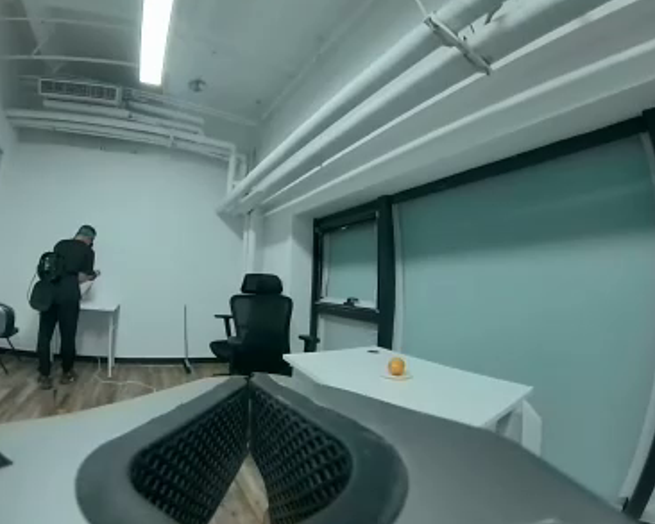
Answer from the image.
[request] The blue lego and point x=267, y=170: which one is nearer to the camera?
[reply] No blue lego in view
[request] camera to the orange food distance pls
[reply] 112cm
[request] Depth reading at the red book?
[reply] Not in the image
